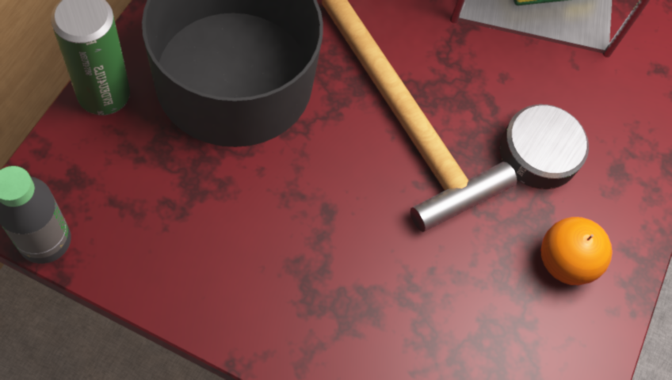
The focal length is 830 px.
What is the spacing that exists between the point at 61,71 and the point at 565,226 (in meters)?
1.05

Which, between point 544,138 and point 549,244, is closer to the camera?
point 549,244

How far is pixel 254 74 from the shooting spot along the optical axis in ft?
2.86

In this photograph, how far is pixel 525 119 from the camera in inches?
33.30

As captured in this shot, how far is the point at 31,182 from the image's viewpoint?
66.9 centimetres

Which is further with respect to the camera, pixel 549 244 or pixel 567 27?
pixel 567 27

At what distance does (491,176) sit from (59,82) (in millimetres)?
973

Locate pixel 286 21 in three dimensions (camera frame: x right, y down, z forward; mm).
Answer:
(-53, -179, 883)

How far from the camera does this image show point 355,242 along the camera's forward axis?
0.81 metres

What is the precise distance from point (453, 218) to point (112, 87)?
357 mm

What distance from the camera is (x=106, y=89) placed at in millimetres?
793

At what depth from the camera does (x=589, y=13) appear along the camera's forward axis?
0.95 m

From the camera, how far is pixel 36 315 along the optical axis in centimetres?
161.2

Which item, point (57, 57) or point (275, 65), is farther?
point (57, 57)

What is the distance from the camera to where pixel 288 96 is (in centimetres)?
78.5

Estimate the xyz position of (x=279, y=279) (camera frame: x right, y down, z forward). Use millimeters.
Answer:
(-53, 85, 784)

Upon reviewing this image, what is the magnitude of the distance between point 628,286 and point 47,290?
118.7 centimetres
